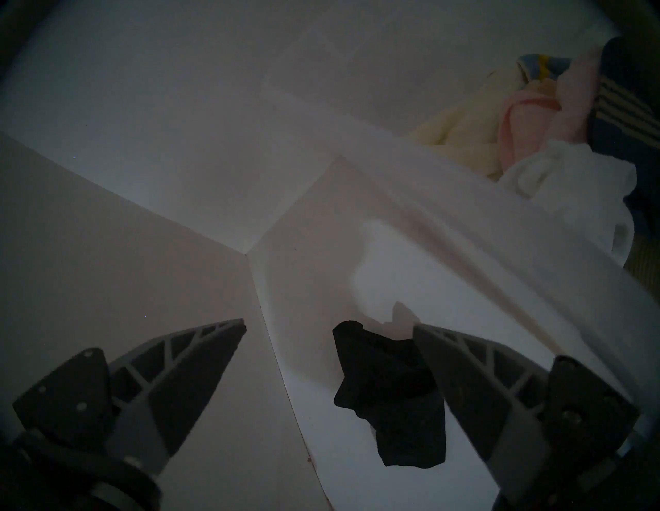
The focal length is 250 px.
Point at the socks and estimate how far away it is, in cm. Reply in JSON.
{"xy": [389, 393], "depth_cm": 23.2}
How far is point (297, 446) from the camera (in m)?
0.289
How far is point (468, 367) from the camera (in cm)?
7.1
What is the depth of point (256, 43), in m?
0.288
